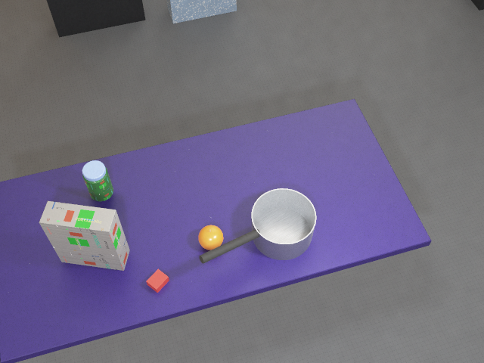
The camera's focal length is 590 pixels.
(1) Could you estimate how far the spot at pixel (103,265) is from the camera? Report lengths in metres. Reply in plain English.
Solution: 1.54 meters from the camera.
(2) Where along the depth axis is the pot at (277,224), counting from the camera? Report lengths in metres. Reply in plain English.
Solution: Looks like 1.63 meters.
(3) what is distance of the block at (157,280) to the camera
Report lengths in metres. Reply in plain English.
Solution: That's 1.52 meters.
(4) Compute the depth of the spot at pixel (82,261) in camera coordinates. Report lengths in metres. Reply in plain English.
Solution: Somewhere near 1.54 meters.
